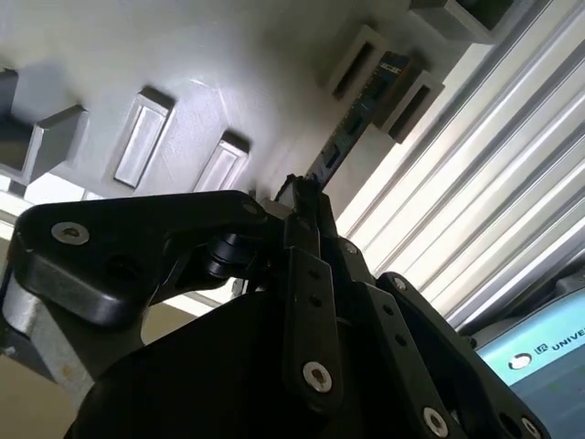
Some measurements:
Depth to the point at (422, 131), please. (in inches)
8.6 inches

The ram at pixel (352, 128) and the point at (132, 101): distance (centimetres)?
12.0 centimetres

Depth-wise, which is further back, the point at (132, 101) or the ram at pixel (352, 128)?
The point at (132, 101)

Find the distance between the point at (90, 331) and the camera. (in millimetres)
66 millimetres

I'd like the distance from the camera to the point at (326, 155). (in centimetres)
16.1 centimetres

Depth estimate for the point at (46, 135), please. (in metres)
0.164 metres

